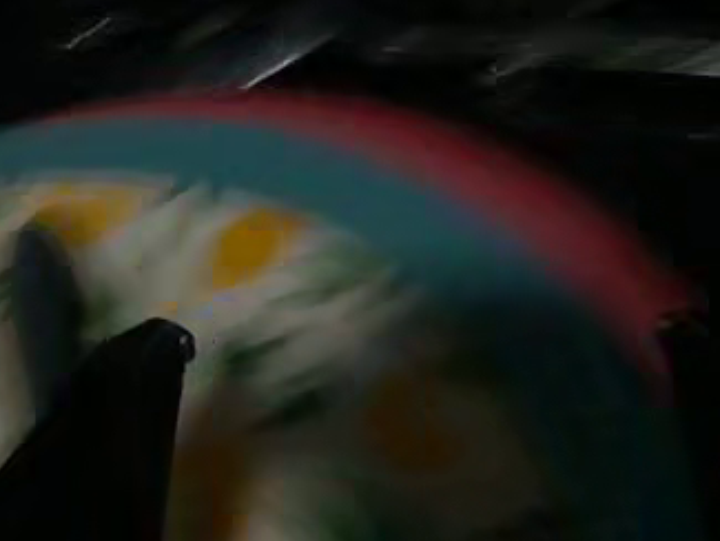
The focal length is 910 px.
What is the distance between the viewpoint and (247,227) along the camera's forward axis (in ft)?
0.508

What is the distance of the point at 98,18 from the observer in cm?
23.2

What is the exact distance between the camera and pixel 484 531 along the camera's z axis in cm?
11.1

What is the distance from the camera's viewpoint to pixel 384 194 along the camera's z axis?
0.510 ft

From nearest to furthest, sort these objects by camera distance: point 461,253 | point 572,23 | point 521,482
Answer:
point 521,482 → point 461,253 → point 572,23

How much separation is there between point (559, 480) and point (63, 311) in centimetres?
8.7

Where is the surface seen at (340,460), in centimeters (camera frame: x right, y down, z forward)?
(-0.3, 2.7, 13.3)

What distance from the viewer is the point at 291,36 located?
21.5cm

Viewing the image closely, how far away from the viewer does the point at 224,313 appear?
0.147m

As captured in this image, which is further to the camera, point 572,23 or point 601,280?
point 572,23

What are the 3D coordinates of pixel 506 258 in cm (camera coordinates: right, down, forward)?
(2.2, -0.2, 13.5)

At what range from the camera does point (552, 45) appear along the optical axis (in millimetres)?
203

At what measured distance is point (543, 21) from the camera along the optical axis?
208mm

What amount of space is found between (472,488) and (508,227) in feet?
0.145

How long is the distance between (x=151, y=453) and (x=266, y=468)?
0.045 meters

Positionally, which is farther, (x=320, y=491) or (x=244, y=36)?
(x=244, y=36)

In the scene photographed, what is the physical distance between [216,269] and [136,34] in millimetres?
100

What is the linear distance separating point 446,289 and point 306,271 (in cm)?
2.6

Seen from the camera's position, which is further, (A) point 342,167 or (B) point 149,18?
(B) point 149,18

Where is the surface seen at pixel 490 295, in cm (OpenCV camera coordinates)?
(1.9, 0.3, 12.9)

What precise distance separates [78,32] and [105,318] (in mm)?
112

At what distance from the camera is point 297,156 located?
0.165 m

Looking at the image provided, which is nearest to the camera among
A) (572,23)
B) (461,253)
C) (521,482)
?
(521,482)
